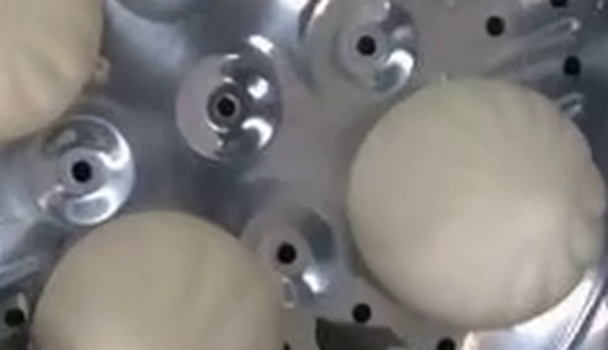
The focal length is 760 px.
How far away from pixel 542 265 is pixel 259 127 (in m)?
0.092

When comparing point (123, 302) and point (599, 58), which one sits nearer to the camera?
point (123, 302)

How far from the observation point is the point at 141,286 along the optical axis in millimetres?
228

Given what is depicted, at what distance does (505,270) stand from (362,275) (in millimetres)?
51

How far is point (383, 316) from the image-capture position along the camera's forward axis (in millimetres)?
274

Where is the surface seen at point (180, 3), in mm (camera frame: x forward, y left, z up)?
(243, 40, 55)

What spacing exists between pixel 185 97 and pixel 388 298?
9.8 cm

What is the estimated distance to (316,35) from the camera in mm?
254

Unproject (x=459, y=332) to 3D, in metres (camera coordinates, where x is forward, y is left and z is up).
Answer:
(0.277, -0.052, -0.054)

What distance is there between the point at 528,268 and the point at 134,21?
13.8 centimetres

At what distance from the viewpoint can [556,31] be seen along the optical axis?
27.1 cm

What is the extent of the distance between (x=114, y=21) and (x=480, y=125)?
116 mm

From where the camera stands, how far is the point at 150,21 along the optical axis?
9.45 inches

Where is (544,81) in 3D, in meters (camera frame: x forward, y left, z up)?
(0.269, -0.077, 0.031)

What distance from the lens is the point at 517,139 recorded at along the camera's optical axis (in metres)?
0.235

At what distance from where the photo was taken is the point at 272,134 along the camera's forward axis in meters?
0.251

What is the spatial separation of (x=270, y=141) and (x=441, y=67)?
61mm

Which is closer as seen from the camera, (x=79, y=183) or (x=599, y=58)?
(x=79, y=183)

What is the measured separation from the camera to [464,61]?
0.264 meters

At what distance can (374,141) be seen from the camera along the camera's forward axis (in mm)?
246
